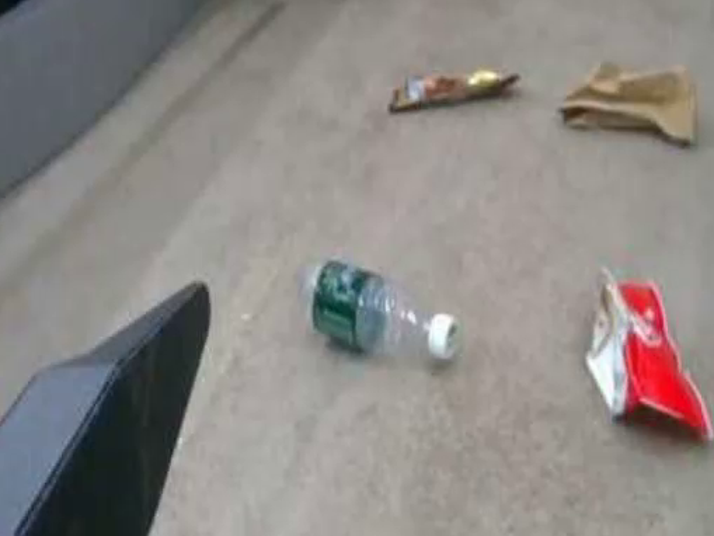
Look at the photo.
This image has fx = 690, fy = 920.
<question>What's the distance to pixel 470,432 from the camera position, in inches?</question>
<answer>24.6 inches</answer>
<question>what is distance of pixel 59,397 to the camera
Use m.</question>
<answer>0.096 metres</answer>
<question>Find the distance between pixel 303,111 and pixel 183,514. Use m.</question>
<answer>0.620 metres</answer>
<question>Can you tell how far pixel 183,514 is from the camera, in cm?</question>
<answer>63.0 centimetres</answer>
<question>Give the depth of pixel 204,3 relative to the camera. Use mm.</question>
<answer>1574 millimetres</answer>
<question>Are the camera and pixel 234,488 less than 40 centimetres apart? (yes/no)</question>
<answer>no</answer>
